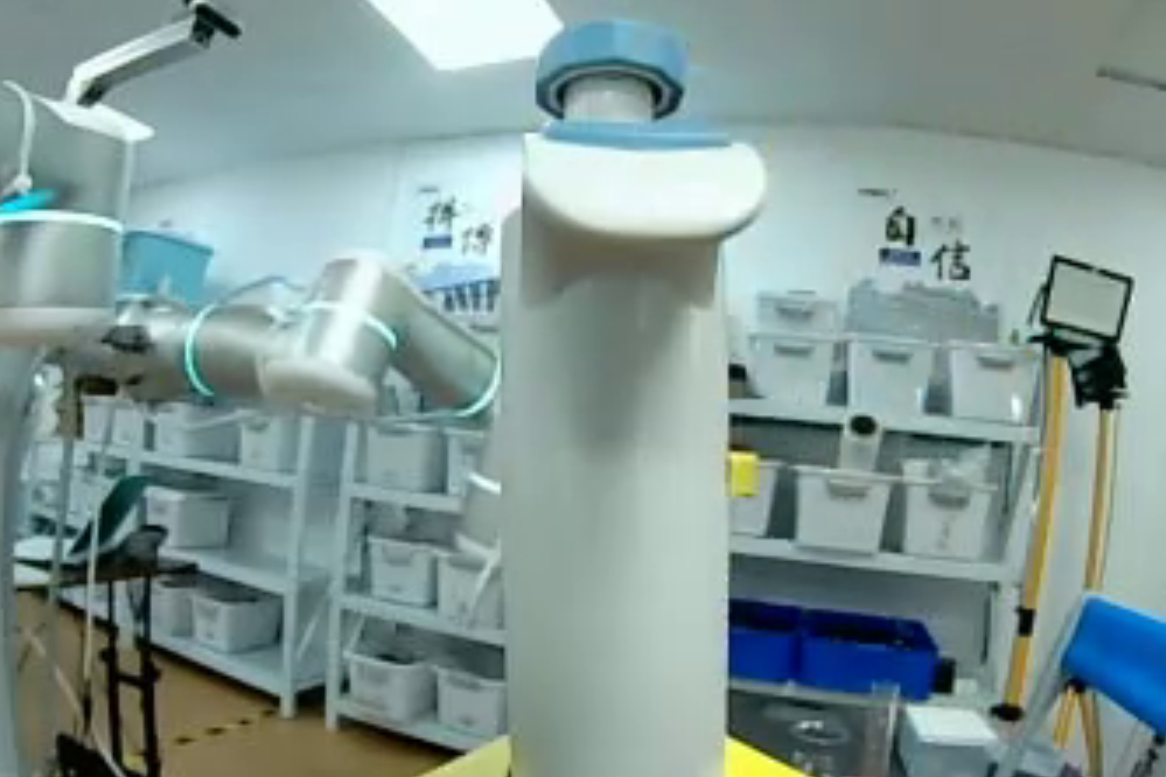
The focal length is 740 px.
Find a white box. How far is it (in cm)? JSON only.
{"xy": [842, 505], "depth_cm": 205.3}
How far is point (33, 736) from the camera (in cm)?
183.1
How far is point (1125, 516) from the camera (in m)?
2.294
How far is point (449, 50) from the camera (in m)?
2.404
